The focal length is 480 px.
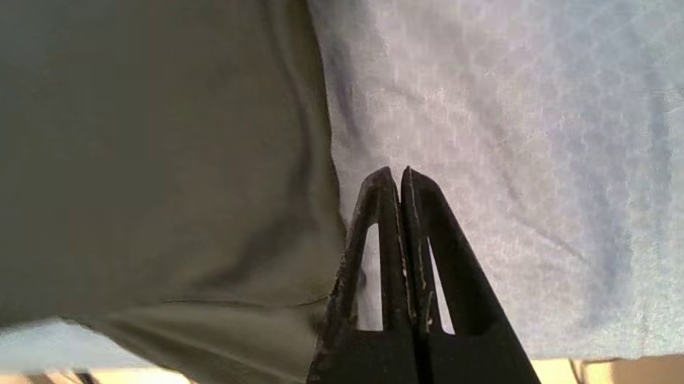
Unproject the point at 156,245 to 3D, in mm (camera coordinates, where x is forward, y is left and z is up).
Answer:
(214, 82, -24)

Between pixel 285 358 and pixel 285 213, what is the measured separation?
0.241 ft

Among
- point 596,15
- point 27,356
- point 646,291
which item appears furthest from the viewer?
point 27,356

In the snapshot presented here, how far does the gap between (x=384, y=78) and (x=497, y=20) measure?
4.1 centimetres

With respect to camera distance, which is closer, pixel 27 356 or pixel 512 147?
pixel 512 147

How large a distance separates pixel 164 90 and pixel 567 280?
17.7 cm

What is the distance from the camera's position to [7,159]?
213mm

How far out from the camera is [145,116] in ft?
0.597

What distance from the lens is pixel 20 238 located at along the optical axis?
0.240 m

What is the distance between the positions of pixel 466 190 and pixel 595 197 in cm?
4.6

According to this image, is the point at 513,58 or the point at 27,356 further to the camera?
the point at 27,356

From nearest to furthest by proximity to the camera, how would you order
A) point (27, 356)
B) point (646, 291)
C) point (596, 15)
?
point (596, 15) < point (646, 291) < point (27, 356)

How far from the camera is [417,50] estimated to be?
15.7 centimetres

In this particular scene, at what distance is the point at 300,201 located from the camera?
0.180 metres

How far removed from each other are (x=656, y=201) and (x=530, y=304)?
7.1 cm

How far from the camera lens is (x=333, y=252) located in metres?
0.177

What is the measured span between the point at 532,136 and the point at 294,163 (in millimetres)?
85

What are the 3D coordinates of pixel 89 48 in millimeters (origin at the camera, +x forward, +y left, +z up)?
(173, 91, 52)

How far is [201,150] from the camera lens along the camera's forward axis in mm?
183

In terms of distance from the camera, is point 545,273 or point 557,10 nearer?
point 557,10

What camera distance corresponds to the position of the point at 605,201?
0.561ft

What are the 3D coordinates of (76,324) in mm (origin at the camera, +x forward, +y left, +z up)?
(273, 151, -75)

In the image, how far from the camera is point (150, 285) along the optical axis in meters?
0.226
